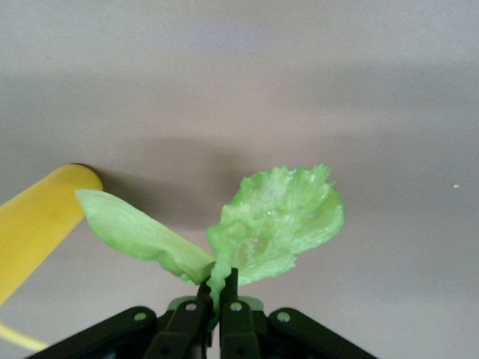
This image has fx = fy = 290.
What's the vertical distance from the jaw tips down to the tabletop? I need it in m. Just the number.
0.118
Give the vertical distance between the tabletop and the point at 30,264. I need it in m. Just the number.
0.098
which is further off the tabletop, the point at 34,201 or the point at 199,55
point at 34,201
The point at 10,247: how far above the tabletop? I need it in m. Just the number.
0.103
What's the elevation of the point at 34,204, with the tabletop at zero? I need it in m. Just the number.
0.064
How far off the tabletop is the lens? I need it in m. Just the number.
0.239
